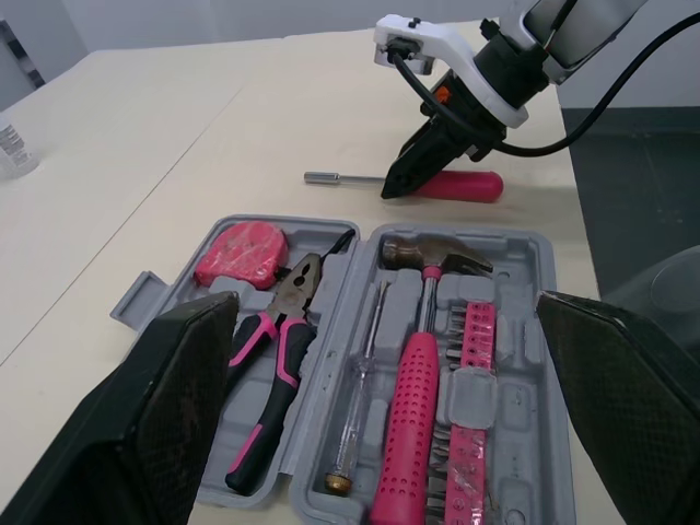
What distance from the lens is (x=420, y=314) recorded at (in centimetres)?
25.7

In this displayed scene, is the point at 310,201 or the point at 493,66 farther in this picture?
the point at 310,201

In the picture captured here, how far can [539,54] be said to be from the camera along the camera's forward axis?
256 mm

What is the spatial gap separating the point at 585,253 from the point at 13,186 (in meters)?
0.57

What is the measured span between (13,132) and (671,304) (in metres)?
0.67

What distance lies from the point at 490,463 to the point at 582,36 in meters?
0.24

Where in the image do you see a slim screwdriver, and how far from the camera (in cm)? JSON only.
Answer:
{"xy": [358, 410], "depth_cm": 22.2}

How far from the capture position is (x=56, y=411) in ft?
0.83

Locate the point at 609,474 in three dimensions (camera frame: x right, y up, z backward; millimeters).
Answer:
(44, -36, -75)

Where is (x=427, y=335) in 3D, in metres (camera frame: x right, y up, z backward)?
(0.040, -0.039, -0.242)

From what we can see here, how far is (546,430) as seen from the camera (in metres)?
0.20

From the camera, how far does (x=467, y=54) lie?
270 mm

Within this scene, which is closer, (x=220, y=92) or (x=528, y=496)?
(x=528, y=496)

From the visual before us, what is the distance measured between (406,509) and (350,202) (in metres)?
0.24

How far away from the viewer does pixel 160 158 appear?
18.28 inches

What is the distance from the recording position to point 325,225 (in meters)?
0.32

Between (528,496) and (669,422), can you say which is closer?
(669,422)

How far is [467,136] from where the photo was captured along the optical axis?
0.941 ft
